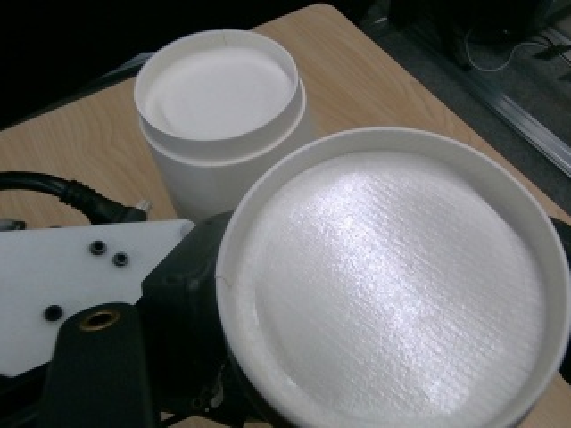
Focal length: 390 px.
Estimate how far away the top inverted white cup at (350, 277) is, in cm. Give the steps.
True size ~ 6.7 cm
Opposite edges: (216, 277), (570, 277)
Apparent size = 570 - 216 = 354 px
Distance = focal length * true size / apparent size = 390 * 6.7 / 354 = 7.4 cm
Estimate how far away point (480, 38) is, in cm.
150.7
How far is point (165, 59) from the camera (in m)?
0.148
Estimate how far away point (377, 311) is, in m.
0.074
